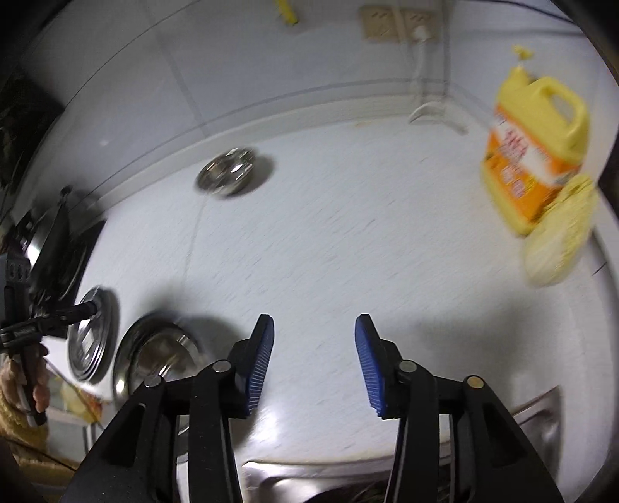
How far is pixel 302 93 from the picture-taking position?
1.446ft

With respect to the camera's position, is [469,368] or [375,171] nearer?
[469,368]

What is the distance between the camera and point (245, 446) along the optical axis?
0.193 m

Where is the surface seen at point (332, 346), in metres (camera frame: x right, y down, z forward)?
(0.023, 0.091, 0.240)

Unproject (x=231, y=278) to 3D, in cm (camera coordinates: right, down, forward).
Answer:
(-10.9, 2.5, 31.3)

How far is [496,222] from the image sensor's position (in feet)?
0.890

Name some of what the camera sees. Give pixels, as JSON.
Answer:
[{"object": "pan", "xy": [50, 243]}, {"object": "cable", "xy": [419, 61]}, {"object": "sink", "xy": [348, 483]}, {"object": "yellow detergent jug", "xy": [537, 154]}]

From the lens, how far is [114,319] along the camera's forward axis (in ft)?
1.057

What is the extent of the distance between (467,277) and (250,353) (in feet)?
0.875

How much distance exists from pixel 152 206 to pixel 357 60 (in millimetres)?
586

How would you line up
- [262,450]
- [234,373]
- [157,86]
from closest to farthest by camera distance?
[234,373] < [262,450] < [157,86]

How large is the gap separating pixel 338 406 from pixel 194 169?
0.583 meters

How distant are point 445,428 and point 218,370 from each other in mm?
227

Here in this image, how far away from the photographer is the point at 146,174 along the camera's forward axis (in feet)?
1.763

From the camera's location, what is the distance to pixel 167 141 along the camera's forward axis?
19.19 inches

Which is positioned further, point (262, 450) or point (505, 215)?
point (505, 215)

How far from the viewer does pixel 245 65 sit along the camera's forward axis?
0.367m

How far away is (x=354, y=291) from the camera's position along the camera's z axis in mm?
269
